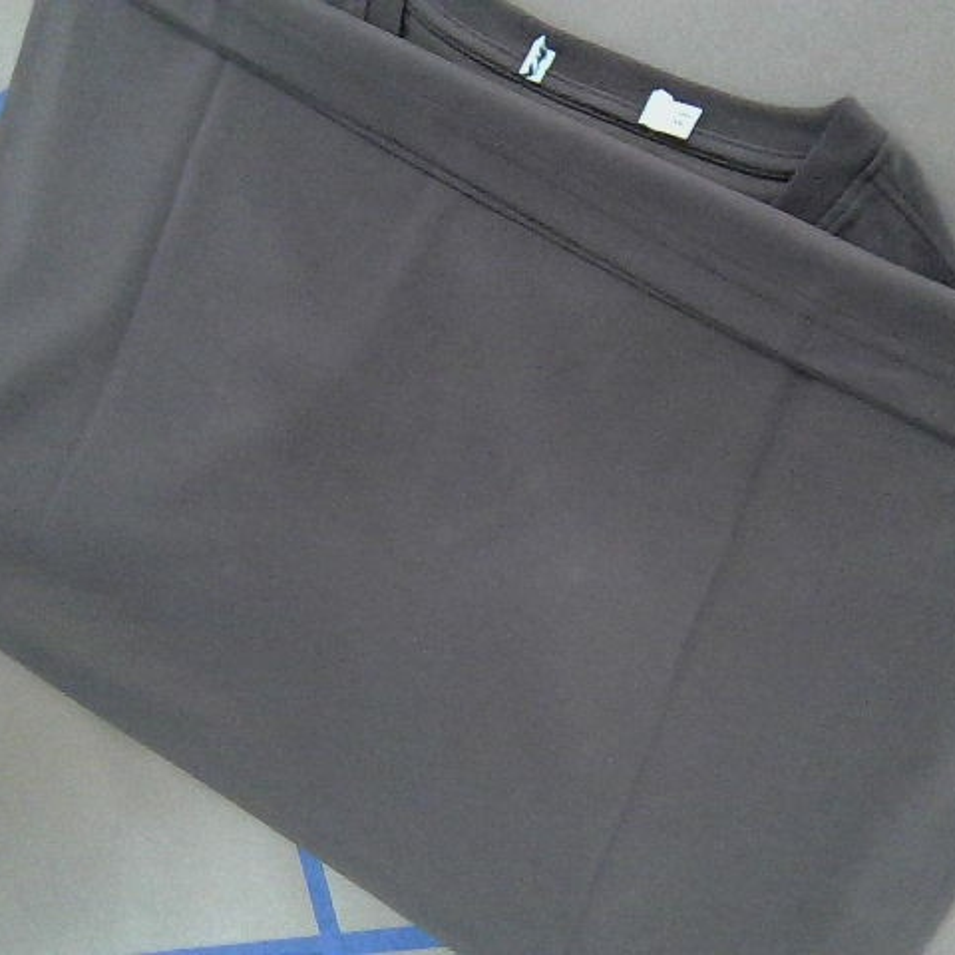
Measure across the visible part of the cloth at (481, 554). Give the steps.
True size ≈ 30.4 cm
Edges: (338, 867), (663, 160)
Size in the image = √((663 - 338)² + (867 - 160)²) = 778 px
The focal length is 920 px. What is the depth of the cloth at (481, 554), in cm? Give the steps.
Distance = focal length × true size / size in the image = 920 × 30.4 / 778 = 35.9 cm
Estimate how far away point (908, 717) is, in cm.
31.2
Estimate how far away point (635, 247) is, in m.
0.329
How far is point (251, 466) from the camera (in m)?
0.379
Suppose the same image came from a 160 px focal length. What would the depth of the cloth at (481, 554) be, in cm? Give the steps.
Distance = focal length × true size / size in the image = 160 × 30.4 / 778 = 6.3 cm
